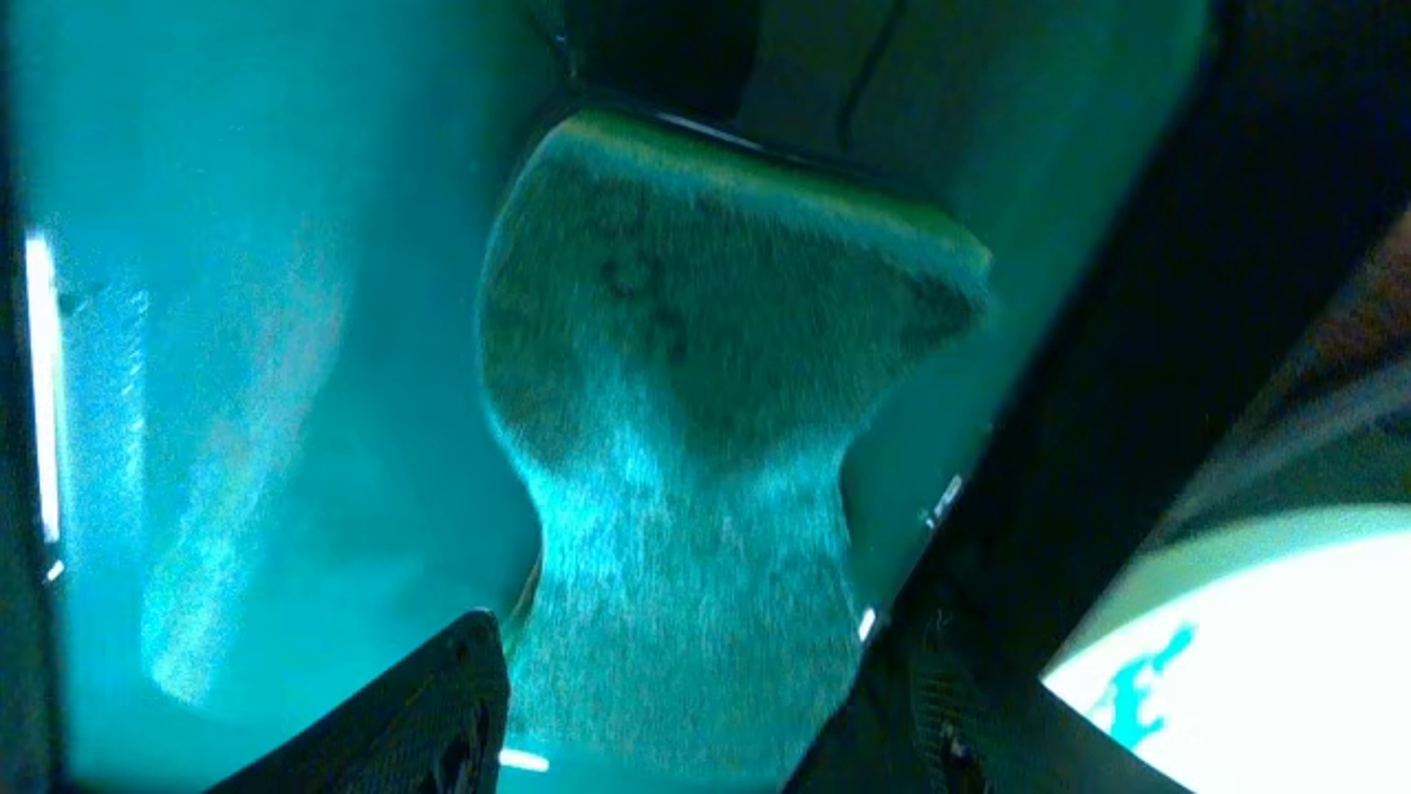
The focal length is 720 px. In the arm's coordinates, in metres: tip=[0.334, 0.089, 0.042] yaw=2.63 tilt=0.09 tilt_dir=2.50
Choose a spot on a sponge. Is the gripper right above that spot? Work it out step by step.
Sponge: pixel (722, 294)
Going straight down, the gripper lands at: (689, 530)
Offset right in the image ≈ 0.004 m
Offset up in the image ≈ 0.042 m
Image right, in the arm's axes = (cos(yaw), sin(yaw)) = (cos(2.63), sin(2.63)) = (-0.872, 0.490)
Image up, in the arm's axes = (-sin(yaw), cos(yaw)) = (-0.490, -0.872)
Move = offset right × image right + offset up × image up = 0.004 × (-0.872, 0.490) + 0.042 × (-0.490, -0.872) = (-0.024, -0.035) m
Goal = tip + move = (0.334, 0.089) + (-0.024, -0.035) = (0.310, 0.054) m
Distance to move = √((-0.024)² + (-0.035)²) = 0.042 m
Lined up (within 0.02 m)? 0.042 ≥ 0.02, so no
